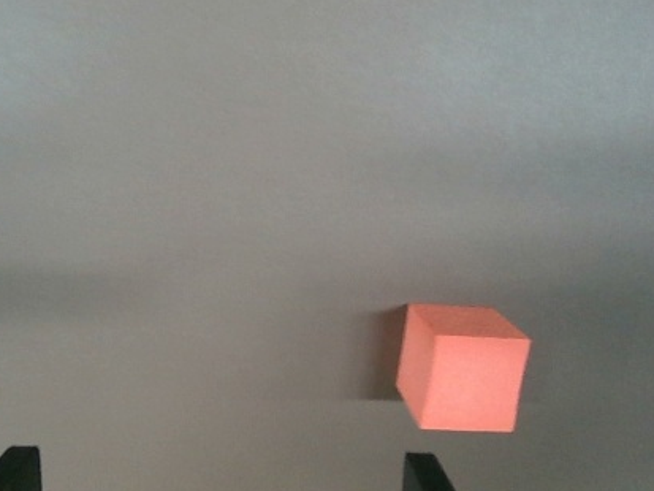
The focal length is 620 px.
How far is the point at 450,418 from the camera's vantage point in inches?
14.94

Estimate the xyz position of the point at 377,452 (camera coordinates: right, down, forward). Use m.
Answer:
(0.036, 0.150, 0.448)

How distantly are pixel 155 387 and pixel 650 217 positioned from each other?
35.4cm

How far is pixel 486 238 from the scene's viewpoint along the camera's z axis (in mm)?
422

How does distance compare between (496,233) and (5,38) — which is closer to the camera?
(5,38)

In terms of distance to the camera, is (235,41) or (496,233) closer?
(235,41)

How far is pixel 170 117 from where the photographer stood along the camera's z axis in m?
0.375

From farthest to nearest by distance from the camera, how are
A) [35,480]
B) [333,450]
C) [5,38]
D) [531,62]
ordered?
[333,450]
[531,62]
[5,38]
[35,480]

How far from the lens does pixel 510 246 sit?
0.426m

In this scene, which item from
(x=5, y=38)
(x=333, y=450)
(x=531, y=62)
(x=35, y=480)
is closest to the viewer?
(x=35, y=480)

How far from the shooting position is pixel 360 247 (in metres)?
0.411

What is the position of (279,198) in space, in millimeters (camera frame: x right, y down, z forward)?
(-31, -30, 396)

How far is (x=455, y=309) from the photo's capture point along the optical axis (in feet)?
1.379

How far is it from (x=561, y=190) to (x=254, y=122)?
0.679ft

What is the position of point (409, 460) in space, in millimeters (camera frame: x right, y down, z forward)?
(19, 50, 145)

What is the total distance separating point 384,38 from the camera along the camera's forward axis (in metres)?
0.383

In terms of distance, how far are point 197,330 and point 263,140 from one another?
134mm

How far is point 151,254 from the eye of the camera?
1.288 feet

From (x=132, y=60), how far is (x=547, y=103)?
262 millimetres

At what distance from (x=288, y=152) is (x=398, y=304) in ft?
0.417

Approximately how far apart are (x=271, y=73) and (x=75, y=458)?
0.978 ft

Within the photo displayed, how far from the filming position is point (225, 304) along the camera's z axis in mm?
407

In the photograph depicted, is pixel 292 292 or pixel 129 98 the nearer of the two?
pixel 129 98
